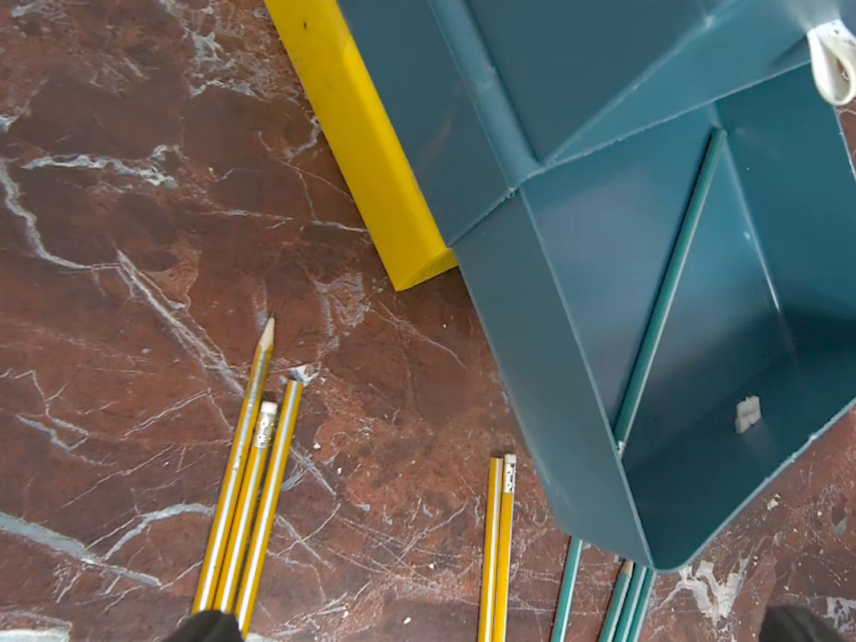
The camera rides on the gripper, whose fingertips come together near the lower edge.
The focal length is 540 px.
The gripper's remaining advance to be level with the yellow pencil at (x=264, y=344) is sixteen centimetres.
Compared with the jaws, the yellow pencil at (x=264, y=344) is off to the left.
